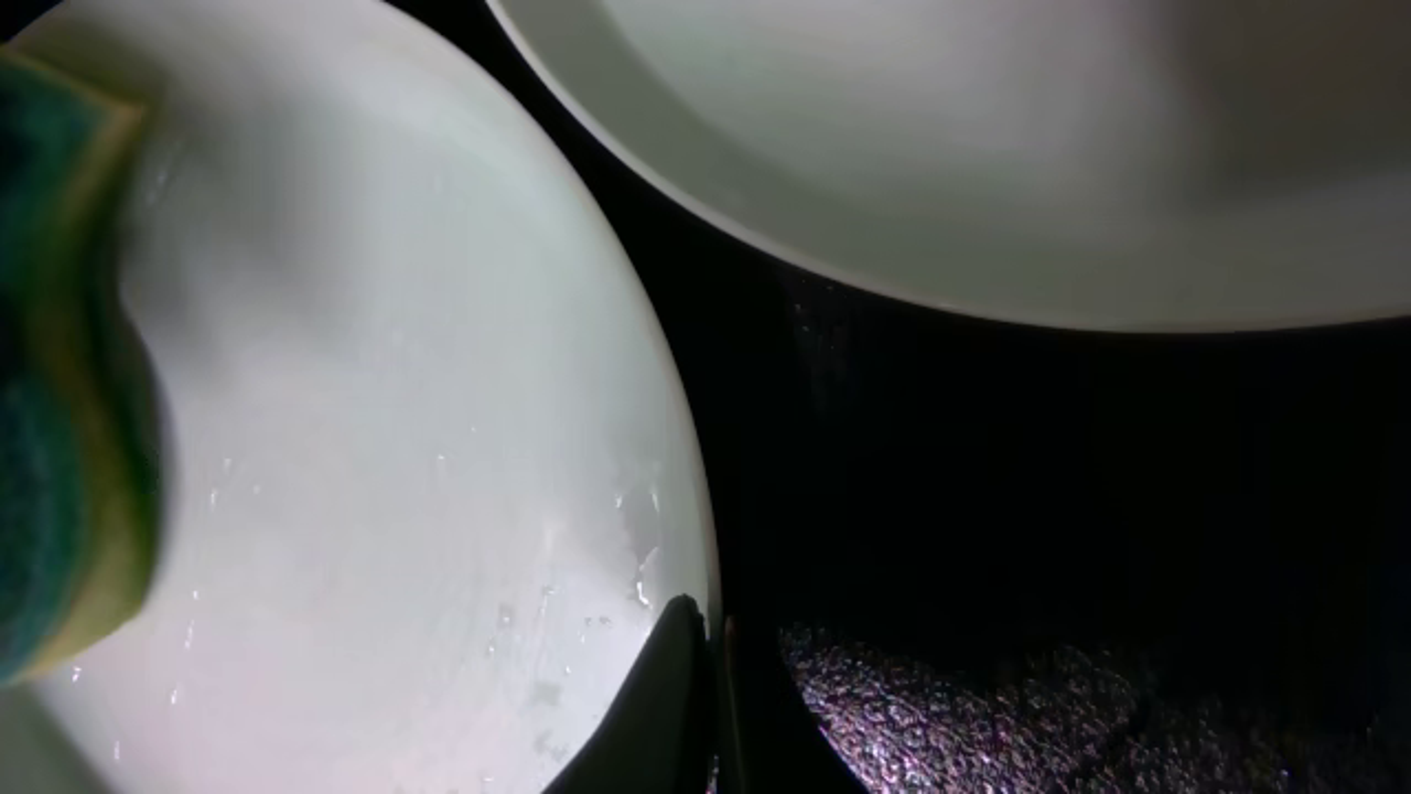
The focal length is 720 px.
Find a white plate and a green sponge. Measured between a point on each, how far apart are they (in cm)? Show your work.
White plate: at (437, 537), depth ≈ 12.4 cm
Green sponge: at (80, 495), depth ≈ 13.4 cm
Offset across the image ≈ 7.1 cm
Depth offset = 13.4 - 12.4 = 1.0 cm
Distance = √(offset across the image² + depth offset²) = √(7.1² + 1.0²) = 7.2 cm
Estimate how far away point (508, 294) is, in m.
0.12
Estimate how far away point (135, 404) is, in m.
0.14
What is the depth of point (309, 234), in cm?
13.0
